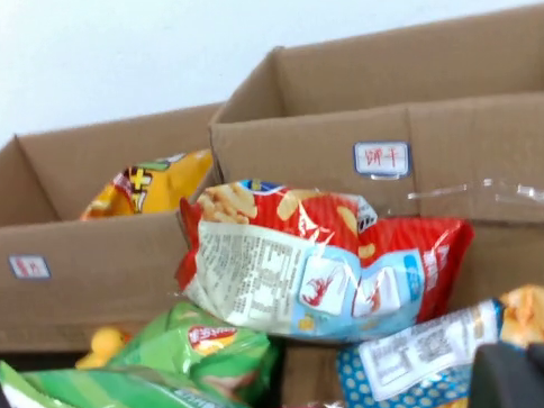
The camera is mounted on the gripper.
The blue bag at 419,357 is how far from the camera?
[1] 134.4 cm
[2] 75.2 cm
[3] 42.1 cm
[3]
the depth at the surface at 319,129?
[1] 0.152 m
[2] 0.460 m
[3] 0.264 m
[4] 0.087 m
[2]
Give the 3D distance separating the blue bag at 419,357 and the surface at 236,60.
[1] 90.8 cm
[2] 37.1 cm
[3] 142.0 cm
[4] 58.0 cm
[2]
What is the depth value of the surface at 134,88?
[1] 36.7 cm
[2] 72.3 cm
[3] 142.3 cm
[2]
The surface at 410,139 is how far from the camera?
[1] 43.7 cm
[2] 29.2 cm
[1]
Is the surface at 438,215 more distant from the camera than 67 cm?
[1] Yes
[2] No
[2]
